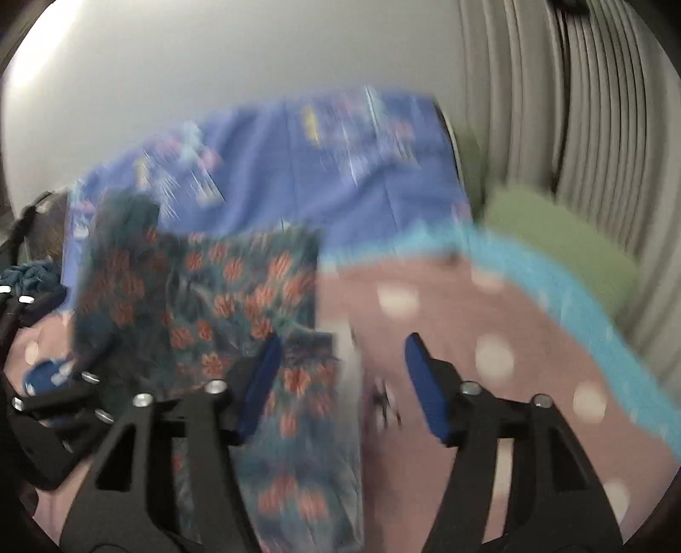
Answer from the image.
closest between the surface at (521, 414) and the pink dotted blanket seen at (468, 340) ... the surface at (521, 414)
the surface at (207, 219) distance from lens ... 0.667 m
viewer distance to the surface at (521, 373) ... 0.291 m
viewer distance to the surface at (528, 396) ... 0.260 m
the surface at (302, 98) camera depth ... 0.673 m
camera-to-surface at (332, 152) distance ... 0.699 m
